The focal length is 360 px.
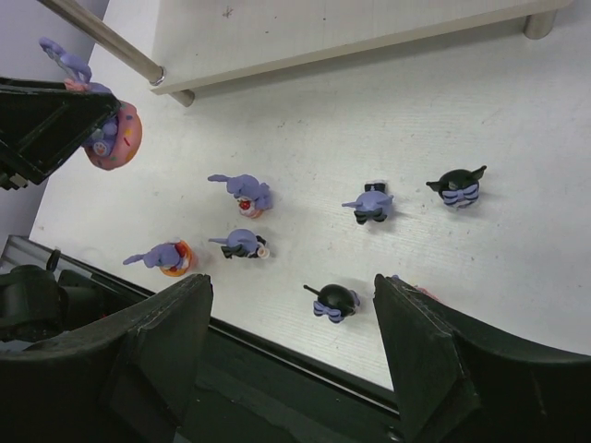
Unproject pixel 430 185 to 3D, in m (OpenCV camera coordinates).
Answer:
(0.129, -0.032, 0.341)

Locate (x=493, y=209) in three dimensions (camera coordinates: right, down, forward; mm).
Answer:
(196, -11, 354)

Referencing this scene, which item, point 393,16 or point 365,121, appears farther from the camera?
point 365,121

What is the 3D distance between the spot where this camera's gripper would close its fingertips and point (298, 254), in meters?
0.28

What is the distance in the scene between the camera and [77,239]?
0.61 meters

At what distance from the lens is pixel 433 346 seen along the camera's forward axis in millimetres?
87

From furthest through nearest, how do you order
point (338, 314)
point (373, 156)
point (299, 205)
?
point (299, 205) > point (373, 156) > point (338, 314)

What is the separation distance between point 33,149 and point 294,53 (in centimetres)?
28.1

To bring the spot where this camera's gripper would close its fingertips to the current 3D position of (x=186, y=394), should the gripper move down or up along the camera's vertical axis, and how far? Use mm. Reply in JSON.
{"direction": "down", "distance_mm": 38}

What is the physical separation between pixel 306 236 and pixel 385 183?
0.361 feet

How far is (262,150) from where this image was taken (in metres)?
0.48

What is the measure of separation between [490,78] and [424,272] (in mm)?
216

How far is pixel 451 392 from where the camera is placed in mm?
78

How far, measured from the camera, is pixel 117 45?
434mm

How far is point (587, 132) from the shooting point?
0.33 meters

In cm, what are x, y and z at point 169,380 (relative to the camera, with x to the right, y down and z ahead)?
(-3.5, 4.5, 10.2)

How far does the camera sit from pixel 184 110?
560mm

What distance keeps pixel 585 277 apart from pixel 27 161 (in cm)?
45.3

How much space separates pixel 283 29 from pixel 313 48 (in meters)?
0.05

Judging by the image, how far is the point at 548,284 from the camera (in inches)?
12.70

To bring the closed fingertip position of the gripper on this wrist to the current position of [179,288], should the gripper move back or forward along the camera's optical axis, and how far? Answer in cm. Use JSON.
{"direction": "back", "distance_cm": 3.1}

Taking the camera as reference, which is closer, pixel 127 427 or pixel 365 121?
pixel 127 427

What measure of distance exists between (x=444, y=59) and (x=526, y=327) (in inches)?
11.46

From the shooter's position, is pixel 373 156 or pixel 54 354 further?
pixel 373 156

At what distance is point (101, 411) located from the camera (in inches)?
2.64

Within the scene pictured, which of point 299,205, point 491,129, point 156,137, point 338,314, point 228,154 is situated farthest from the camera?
point 156,137

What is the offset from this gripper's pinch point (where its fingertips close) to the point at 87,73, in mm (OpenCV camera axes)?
(-150, -128, 117)
